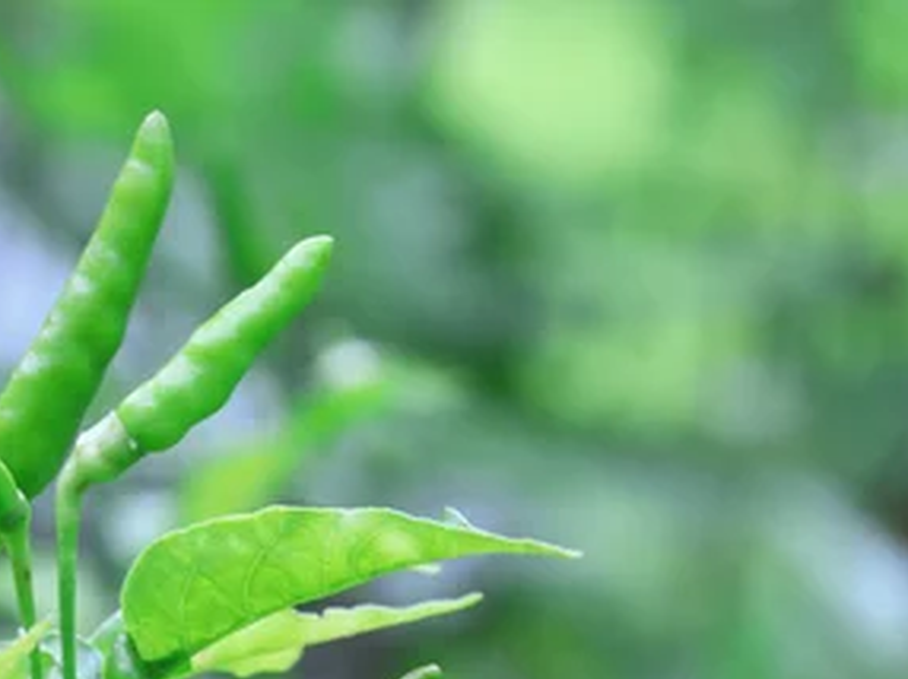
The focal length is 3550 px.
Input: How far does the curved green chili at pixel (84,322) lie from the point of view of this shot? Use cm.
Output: 39.6
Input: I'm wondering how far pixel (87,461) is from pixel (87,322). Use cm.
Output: 1.7
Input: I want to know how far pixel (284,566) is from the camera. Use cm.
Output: 38.8
